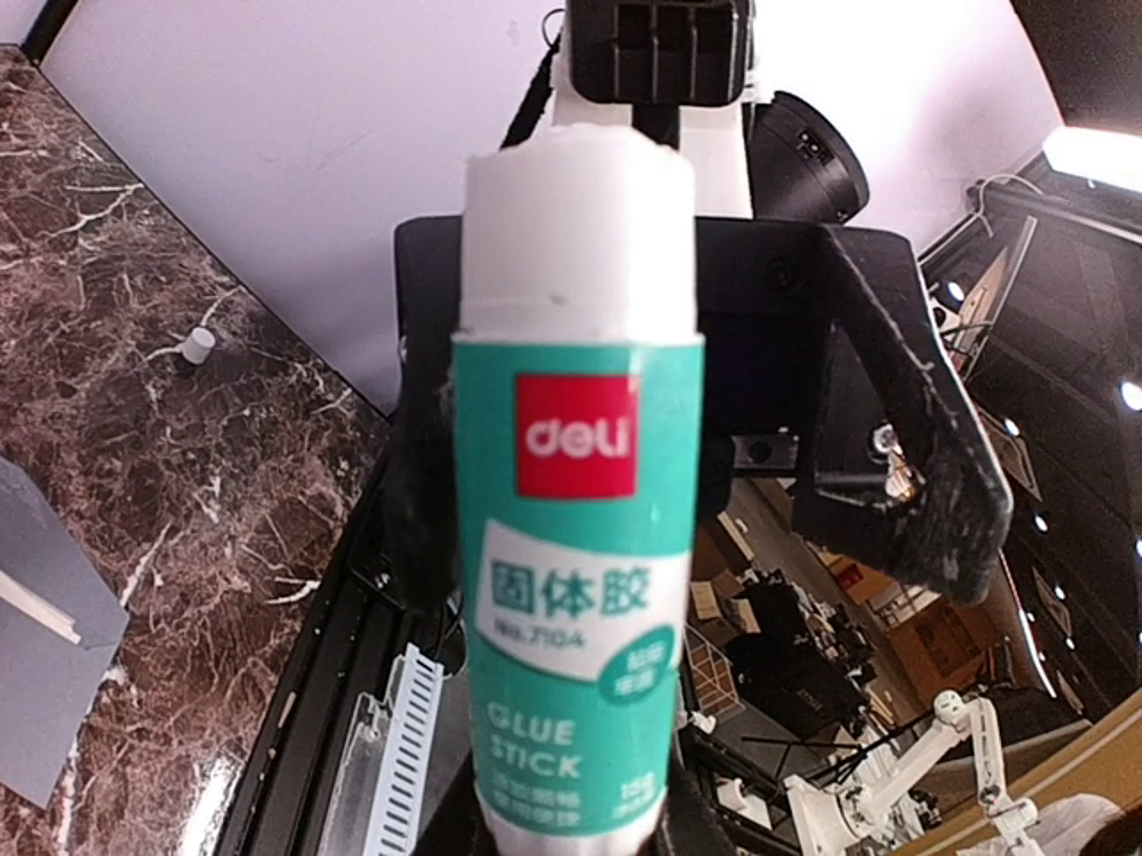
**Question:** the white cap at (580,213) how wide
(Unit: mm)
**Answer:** Close to 19 millimetres.

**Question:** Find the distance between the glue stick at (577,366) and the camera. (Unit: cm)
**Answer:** 5 centimetres or so.

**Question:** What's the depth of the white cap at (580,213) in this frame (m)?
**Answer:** It's 0.04 metres away.

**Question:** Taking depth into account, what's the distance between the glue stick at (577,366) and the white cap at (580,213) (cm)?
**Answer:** Around 1 centimetre.

